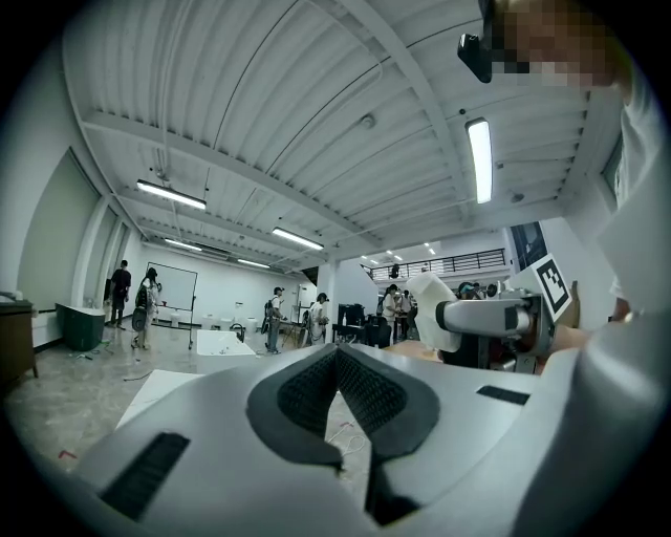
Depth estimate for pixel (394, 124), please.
116.2 cm.
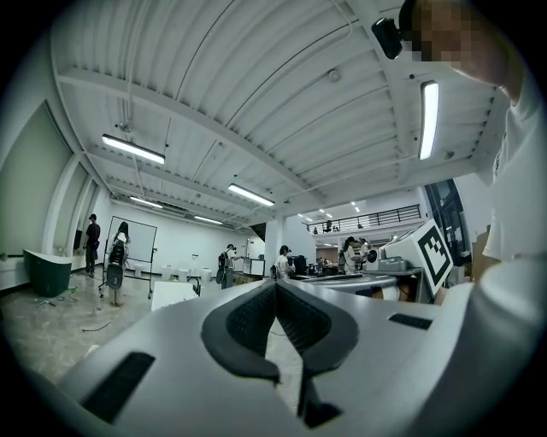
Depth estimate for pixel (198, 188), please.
301.4 cm.
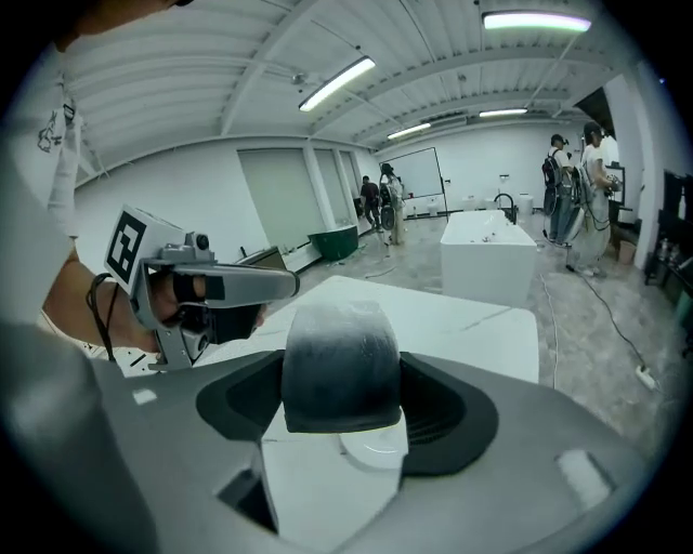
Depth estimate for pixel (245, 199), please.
239.2 cm.
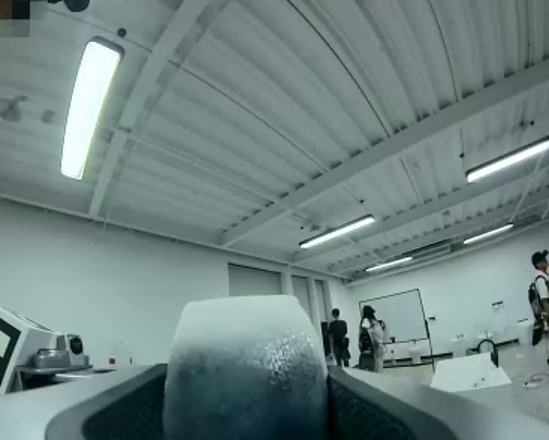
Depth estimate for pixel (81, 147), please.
122.9 cm.
